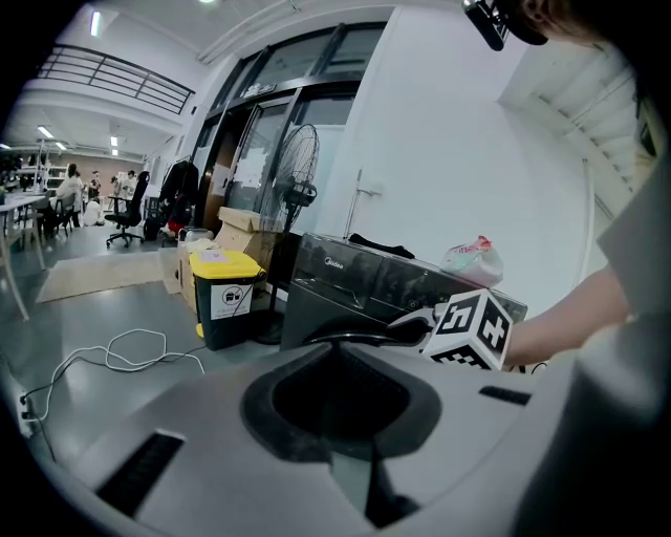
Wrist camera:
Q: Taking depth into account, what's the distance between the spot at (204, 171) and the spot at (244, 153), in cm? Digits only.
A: 103.7
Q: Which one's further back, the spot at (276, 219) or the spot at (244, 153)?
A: spot at (244, 153)
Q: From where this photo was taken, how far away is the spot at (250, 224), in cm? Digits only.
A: 114.6
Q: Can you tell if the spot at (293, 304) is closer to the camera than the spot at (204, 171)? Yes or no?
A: Yes
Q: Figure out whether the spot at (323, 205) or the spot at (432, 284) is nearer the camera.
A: spot at (432, 284)
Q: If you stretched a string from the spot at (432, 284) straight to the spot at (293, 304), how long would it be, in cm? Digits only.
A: 33.4
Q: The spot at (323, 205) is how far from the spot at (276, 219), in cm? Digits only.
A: 46.1
